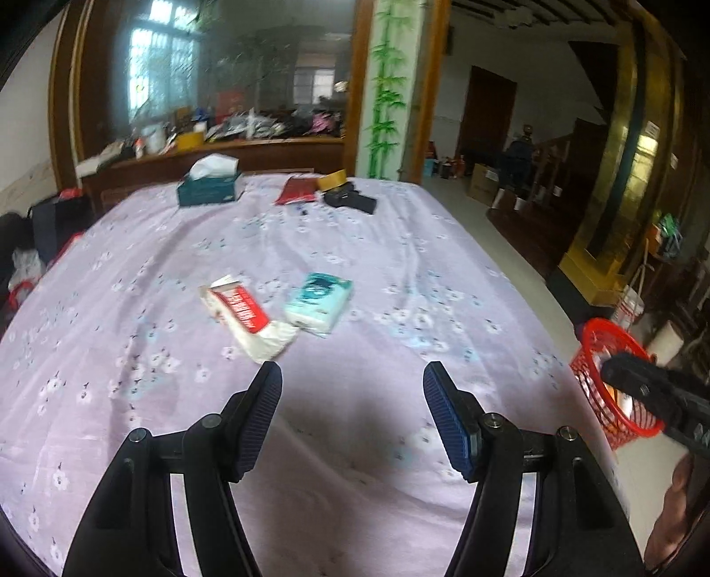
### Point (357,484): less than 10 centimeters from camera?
Nope

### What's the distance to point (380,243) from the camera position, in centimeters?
43.9 centimeters

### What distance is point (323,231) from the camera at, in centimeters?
45.4 centimeters

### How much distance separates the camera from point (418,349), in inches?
10.7 inches

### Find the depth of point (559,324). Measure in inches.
58.8 inches

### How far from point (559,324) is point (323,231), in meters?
1.842 meters

